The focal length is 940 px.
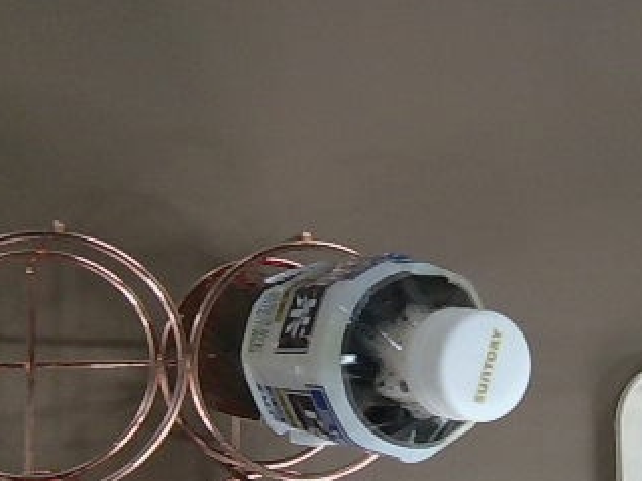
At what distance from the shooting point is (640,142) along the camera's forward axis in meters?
0.53

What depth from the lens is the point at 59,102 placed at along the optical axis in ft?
1.49

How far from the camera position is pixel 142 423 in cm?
43.5

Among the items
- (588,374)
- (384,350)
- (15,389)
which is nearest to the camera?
(384,350)

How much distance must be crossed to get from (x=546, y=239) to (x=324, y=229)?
0.12 meters

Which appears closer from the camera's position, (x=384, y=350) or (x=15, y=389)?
(x=384, y=350)

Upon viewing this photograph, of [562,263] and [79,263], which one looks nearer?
[79,263]

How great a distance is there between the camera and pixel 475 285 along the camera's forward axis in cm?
48.9

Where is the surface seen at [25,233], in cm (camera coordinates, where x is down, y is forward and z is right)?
(-0.2, 43.9, -13.2)

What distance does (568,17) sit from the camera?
20.72 inches

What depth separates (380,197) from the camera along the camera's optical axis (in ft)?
1.59

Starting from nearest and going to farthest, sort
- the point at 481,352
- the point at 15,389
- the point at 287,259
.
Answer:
the point at 481,352
the point at 15,389
the point at 287,259

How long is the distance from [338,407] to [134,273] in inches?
7.49

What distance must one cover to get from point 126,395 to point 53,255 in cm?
7.1

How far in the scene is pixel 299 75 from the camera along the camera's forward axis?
0.48 metres

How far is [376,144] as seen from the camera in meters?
0.49

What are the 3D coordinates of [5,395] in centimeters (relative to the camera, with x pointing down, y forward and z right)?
(6.9, 42.8, -14.0)

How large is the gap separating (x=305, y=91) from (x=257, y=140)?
0.04 m

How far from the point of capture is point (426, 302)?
10.98 inches

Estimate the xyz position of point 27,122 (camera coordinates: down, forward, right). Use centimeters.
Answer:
(-5.2, 44.9, -13.2)

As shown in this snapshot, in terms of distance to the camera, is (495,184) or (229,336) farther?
(495,184)

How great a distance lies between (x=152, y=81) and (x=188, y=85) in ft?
0.06

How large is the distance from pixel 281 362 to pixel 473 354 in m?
0.08
